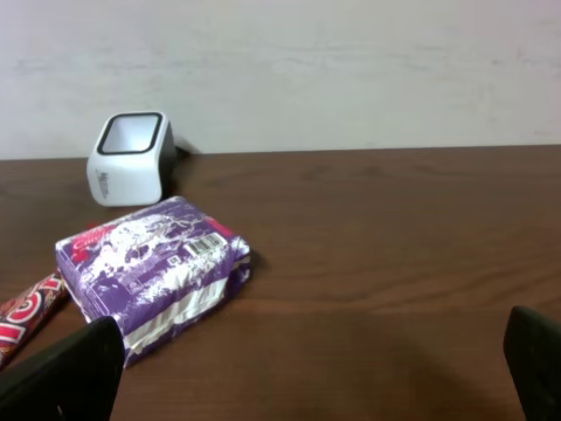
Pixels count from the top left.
1. Tell me which of point (84, 311) and point (267, 400) sits nearer to the lens.
[a] point (267, 400)
[b] point (84, 311)
[a] point (267, 400)
2. Is point (35, 99) at a shallower depth than point (300, 391)?
[a] No
[b] Yes
[a] No
3. i need the depth for point (427, 126)
[a] 22.7 inches
[b] 11.0 inches
[c] 46.9 inches
[a] 22.7 inches
4. what depth is point (240, 391) at
[a] 21.4 inches
[b] 10.3 inches
[c] 5.0 inches
[d] 44.2 inches
[b] 10.3 inches
5. What distance is point (195, 126) from the camera at?
[a] 23.6 inches
[b] 11.2 inches
[a] 23.6 inches
